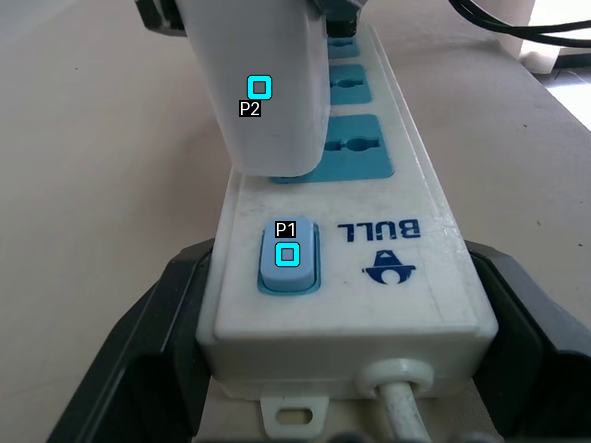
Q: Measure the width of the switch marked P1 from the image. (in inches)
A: 0.4
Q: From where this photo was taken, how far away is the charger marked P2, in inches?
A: 2.5
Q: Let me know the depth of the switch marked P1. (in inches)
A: 2.8
